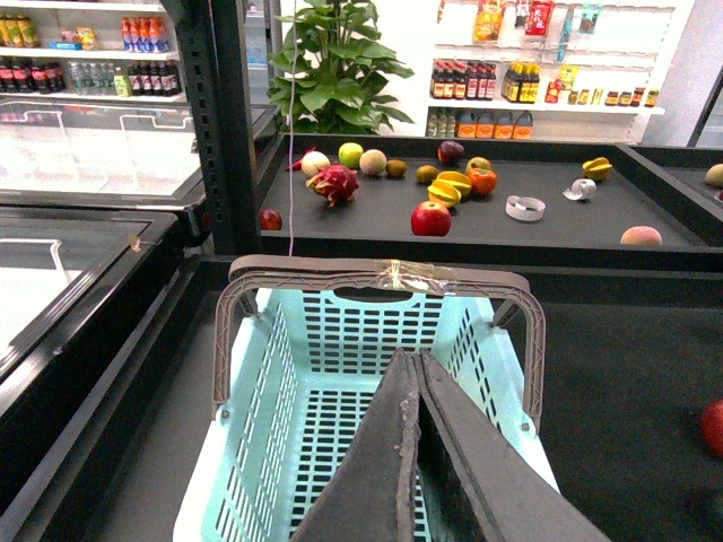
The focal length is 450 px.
**Question:** Depth to the basket at (327, 373), please. Answer in centimeters. Roughly is fine. Reply in plain English. Answer 'N/A' if you can't see it.
**Answer:** About 71 centimetres from the camera.

**Question:** Depth to the surface at (62, 308), please. Answer in centimeters. Roughly is fine. Reply in plain English.
**Answer:** The camera is 59 centimetres from the surface at (62, 308).

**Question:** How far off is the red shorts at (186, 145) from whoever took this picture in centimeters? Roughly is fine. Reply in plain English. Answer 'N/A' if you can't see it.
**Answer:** N/A

**Question:** Report the point-to-point distance between the surface at (316, 285) and the handle at (384, 274). Answer in centimeters. Roughly is fine. Reply in plain English. Answer 'N/A' if you can't see it.
**Answer:** About 6 centimetres, straight-line.

**Question:** The surface at (484, 155) or the surface at (267, 270): which one is nearer the camera? Reply in plain English.
**Answer:** The surface at (267, 270).

